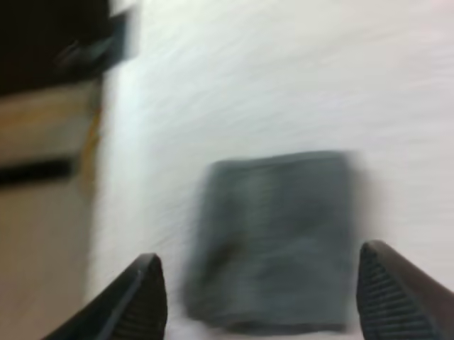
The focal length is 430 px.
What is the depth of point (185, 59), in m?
0.46
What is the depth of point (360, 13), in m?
0.42
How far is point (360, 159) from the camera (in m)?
0.38
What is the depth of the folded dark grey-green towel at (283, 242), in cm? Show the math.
Physical span ≈ 14.2 cm
Edges: (194, 242), (354, 242)
Span in pixels = 354 - 194 = 160 px
Depth = focal length · physical span / span in pixels = 430 · 14.2 / 160 = 38.2 cm
